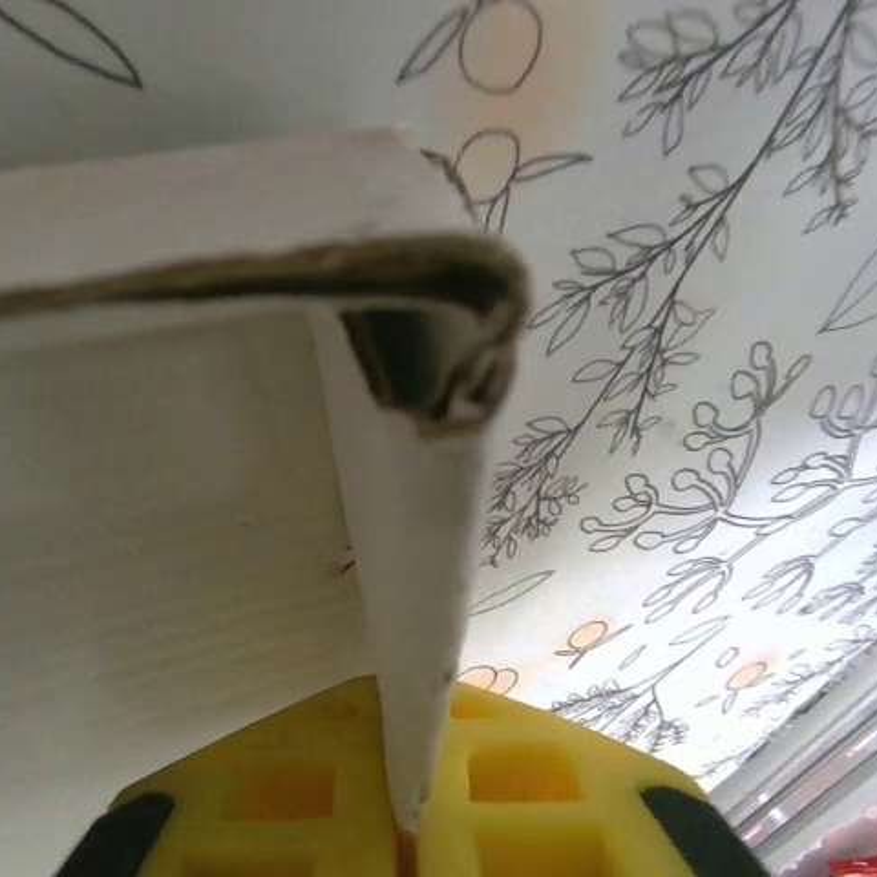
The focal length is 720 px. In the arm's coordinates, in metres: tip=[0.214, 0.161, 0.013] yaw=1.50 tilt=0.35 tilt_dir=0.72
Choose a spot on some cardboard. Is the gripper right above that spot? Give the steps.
Cardboard: at (121, 393)
Spot straight below the gripper: (390, 660)
Gap right in the picture ≈ -0.023 m
Gap up in the picture ≈ 0.052 m
Picture right, in the arm's axes = (cos(yaw), sin(yaw)) = (cos(1.50), sin(1.50)) = (0.071, 0.997)
Picture up, in the arm's axes = (-sin(yaw), cos(yaw)) = (-0.997, 0.071)
Move = gap right * picture right + gap up * picture up = -0.023 * (0.071, 0.997) + 0.052 * (-0.997, 0.071) = (-0.053, -0.019) m
New position = tip + move = (0.214, 0.161) + (-0.053, -0.019) = (0.161, 0.142) m
Length of the move = sqrt((-0.053)^2 + (-0.019)^2) = 0.056 m
Lined up (within 0.02 m)? 0.056 >= 0.02, so no
